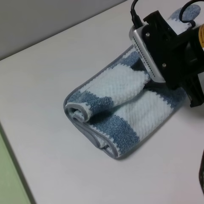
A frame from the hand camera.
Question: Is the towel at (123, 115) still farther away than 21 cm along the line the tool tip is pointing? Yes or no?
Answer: Yes.

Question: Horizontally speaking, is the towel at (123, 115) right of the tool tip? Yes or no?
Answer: Yes.

